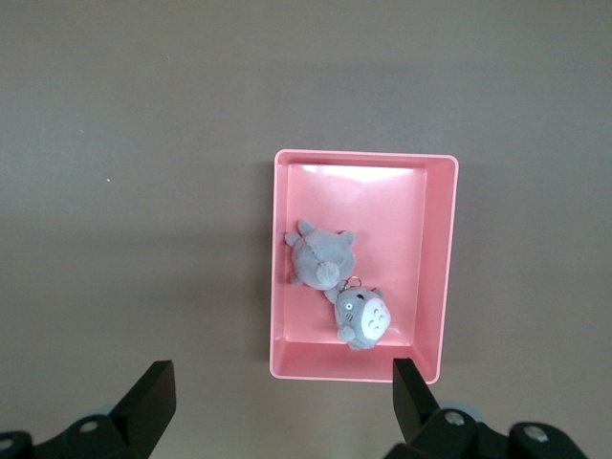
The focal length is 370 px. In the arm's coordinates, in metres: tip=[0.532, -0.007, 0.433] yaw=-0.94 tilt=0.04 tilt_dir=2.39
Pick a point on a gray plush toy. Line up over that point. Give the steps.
Gray plush toy: at (323, 258)
Going straight down, the gripper lands at: (308, 239)
Gap right in the image ≈ 0.022 m
Gap up in the image ≈ -0.025 m
Image right, in the arm's axes = (cos(yaw), sin(yaw)) = (cos(-0.94), sin(-0.94)) = (0.590, -0.808)
Image up, in the arm's axes = (-sin(yaw), cos(yaw)) = (0.808, 0.590)
Move = gap right · image right + gap up · image up = 0.022 · (0.590, -0.808) + (-0.025) · (0.808, 0.590) = (-0.007, -0.033) m
Target = tip + move = (0.532, -0.007) + (-0.007, -0.033) = (0.525, -0.040) m
Length of the move = √((-0.007)² + (-0.033)²) = 0.034 m
Already lined up (within 0.02 m)? 0.034 ≥ 0.02, so no
